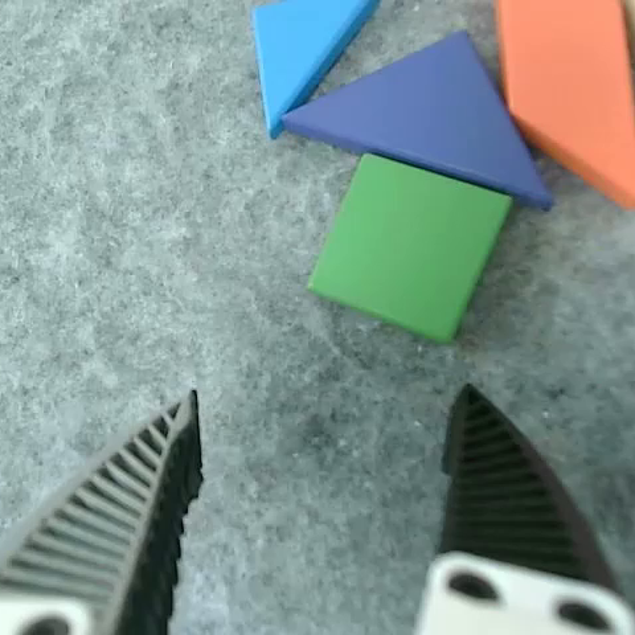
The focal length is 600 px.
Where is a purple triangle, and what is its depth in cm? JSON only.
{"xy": [427, 111], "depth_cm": 12.5}
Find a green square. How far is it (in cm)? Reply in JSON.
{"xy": [410, 244], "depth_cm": 12.2}
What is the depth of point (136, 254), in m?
0.15
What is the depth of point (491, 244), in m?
0.12
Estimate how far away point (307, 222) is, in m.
0.14
